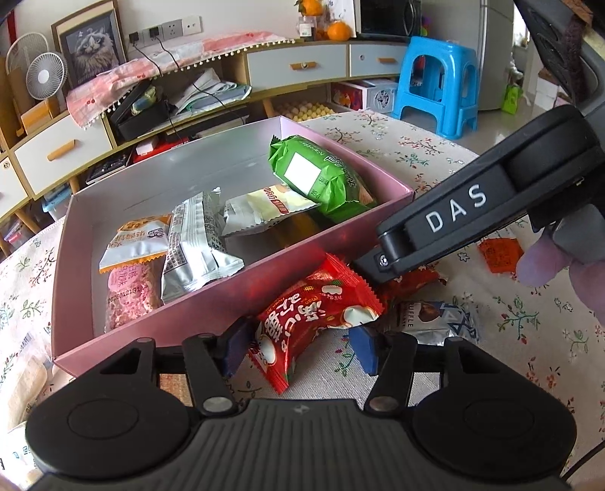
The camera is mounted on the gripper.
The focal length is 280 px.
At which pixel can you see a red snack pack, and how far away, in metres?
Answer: (314, 314), 0.13 m
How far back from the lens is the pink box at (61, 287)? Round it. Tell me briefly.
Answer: Close to 0.14 m.
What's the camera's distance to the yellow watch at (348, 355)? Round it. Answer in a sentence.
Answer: I can't find the yellow watch in this picture.
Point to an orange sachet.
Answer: (499, 253)
